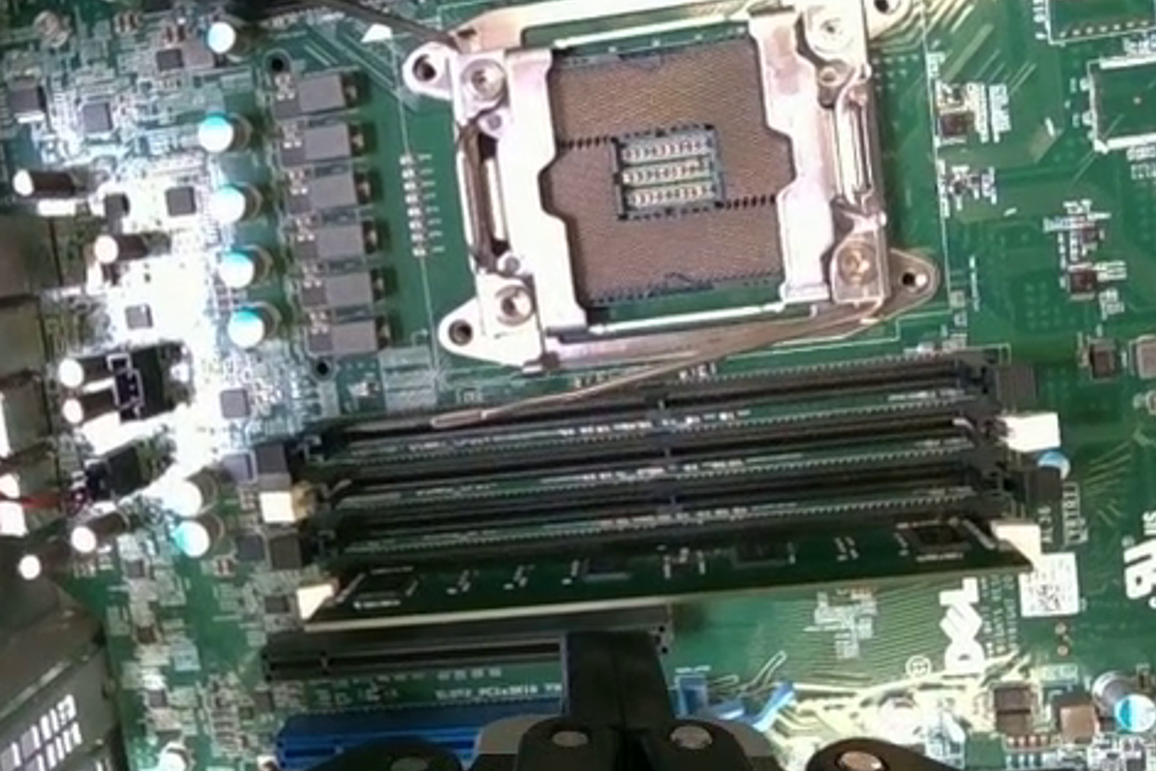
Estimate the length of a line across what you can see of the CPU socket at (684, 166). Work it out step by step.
True size: about 8.3 cm
Edge pixels: (462, 197), (876, 140)
Size in the image = sqrt((876 - 462)^2 + (197 - 140)^2) = 418 px
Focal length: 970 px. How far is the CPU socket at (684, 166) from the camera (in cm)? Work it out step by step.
Depth = focal length * true size / size in the image = 970 * 8.3 / 418 = 19.3 cm
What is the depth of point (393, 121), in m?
0.21
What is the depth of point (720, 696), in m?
0.21
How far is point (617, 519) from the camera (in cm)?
20.7
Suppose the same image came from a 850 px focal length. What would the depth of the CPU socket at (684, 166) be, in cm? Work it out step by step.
Depth = focal length * true size / size in the image = 850 * 8.3 / 418 = 16.9 cm
